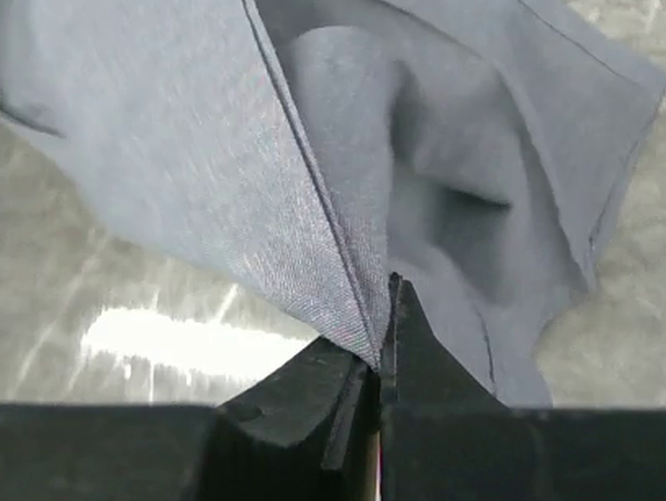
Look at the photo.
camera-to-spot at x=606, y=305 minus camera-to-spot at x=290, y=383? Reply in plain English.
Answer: It's 239 mm deeper.
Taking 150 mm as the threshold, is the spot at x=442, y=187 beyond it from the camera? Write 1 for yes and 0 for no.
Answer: 1
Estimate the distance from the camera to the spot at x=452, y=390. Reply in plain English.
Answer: Roughly 83 mm.
